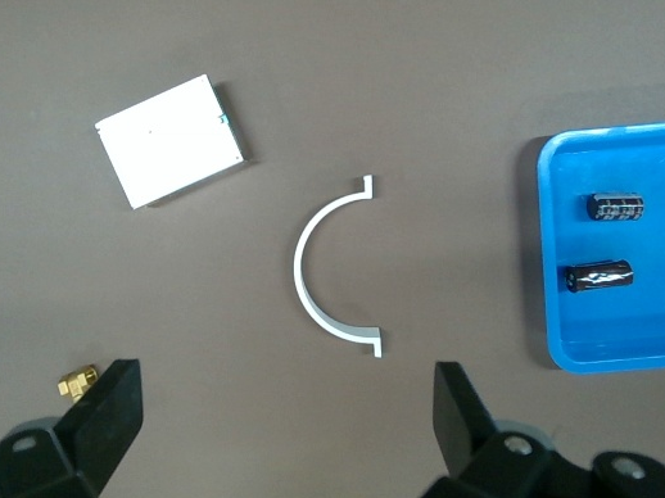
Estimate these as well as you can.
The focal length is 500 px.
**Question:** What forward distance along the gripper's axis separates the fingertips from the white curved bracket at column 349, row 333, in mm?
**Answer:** Around 376 millimeters to go.

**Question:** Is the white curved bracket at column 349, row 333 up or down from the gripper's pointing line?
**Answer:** In the end effector's frame, the vertical direction toward the white curved bracket at column 349, row 333 is down.

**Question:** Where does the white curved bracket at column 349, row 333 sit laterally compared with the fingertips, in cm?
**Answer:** For the white curved bracket at column 349, row 333: 4.4 centimeters to the right.

